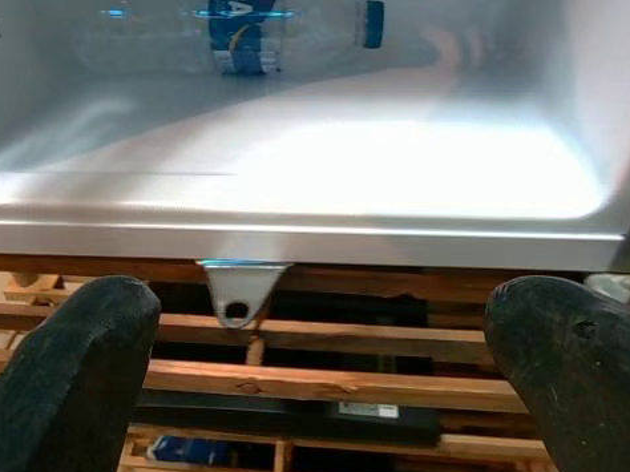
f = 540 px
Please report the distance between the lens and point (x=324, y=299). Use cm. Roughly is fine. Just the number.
29
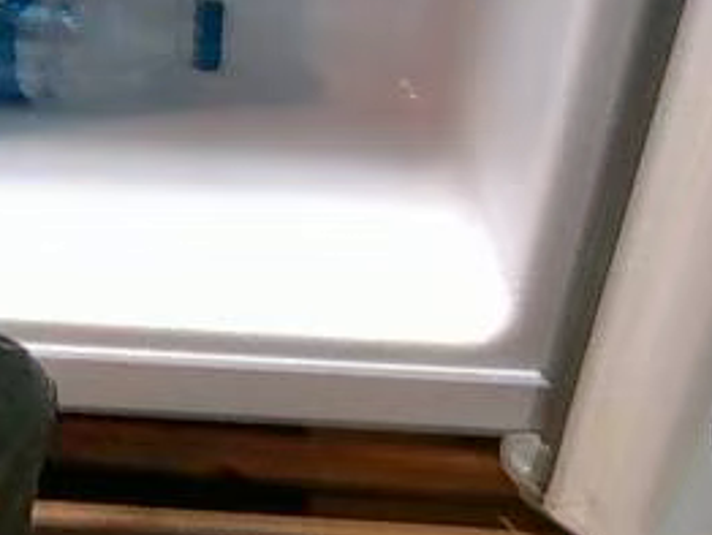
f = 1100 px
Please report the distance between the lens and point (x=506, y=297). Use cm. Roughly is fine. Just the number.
36
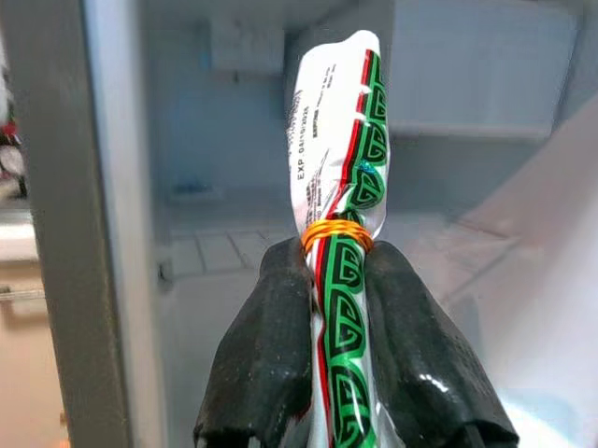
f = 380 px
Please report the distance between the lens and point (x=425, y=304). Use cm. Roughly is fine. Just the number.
7
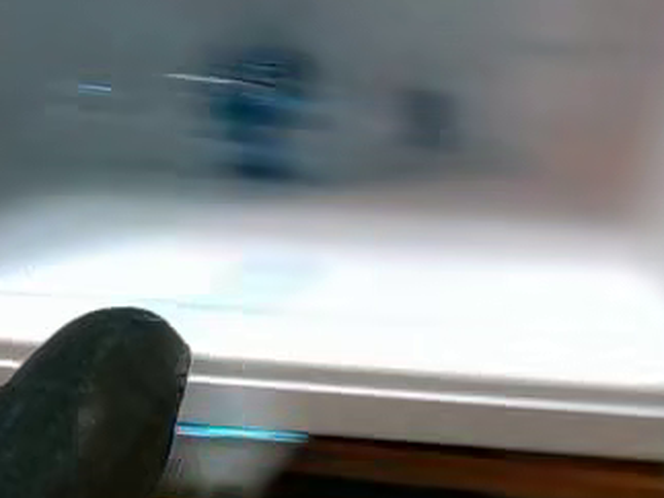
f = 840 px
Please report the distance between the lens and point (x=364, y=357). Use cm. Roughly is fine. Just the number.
31
